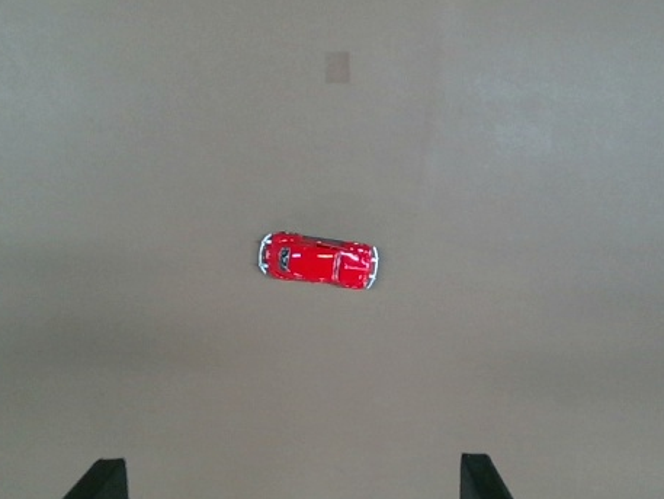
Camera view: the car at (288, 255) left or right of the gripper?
With respect to the fingers, the car at (288, 255) is located on the left.
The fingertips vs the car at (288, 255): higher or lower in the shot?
In the shot, the fingertips appear lower than the car at (288, 255).
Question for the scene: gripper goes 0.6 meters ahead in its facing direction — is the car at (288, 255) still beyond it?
No.
